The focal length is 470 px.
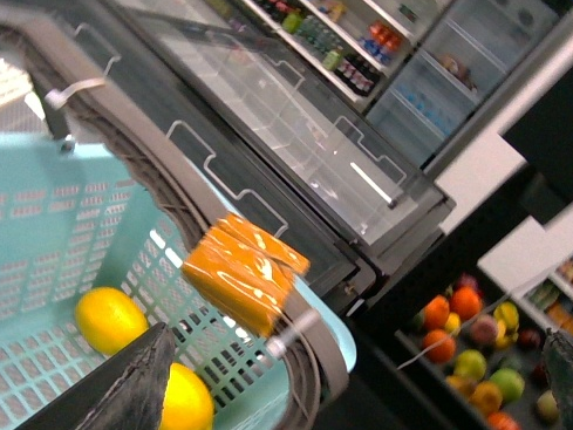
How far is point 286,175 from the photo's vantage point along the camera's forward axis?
3.408ft

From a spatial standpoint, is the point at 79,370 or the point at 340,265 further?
the point at 340,265

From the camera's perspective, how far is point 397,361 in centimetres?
92.7

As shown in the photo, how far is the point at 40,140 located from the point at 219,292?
24.4 cm

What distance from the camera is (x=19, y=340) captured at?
0.447m

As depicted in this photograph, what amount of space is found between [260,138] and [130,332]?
0.704 m

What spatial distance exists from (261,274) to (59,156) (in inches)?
9.89

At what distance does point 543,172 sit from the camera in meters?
0.352

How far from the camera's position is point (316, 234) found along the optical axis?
0.926 metres

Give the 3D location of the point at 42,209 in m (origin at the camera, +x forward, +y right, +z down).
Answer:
(0.395, -0.199, -0.004)

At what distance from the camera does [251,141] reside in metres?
1.072

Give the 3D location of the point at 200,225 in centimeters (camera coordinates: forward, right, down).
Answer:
(21.8, -3.9, 0.5)

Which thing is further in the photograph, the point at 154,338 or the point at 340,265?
the point at 340,265

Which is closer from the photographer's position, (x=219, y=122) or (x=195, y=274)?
(x=195, y=274)

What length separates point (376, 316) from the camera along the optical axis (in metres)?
0.910

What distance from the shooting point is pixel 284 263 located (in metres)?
0.218

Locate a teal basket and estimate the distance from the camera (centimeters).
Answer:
[14,250], 39.9 centimeters

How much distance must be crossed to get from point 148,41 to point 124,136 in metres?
1.047

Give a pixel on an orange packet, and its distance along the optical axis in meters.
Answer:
[246, 270], 0.205 meters
